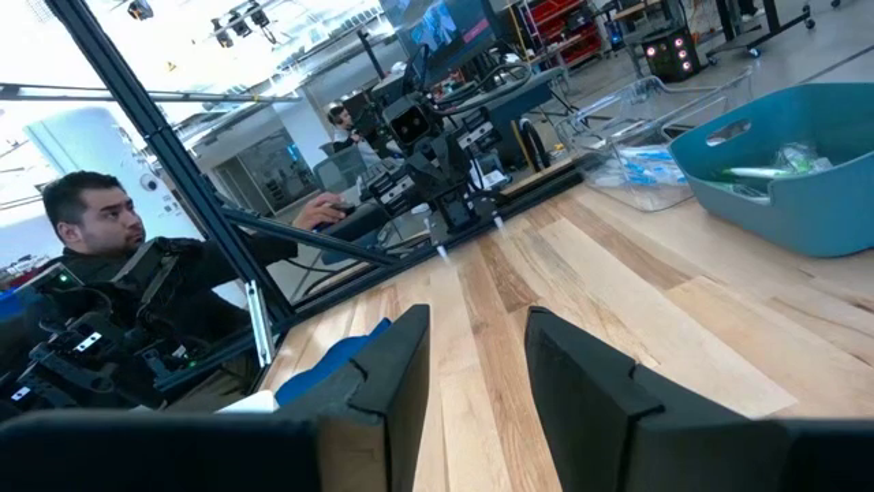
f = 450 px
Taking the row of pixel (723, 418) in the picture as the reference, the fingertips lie above it.
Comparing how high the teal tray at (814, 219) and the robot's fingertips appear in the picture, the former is higher.
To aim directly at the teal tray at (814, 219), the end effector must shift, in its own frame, down.
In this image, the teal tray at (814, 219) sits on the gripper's right.
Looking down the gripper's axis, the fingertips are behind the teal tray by 20.9 cm.
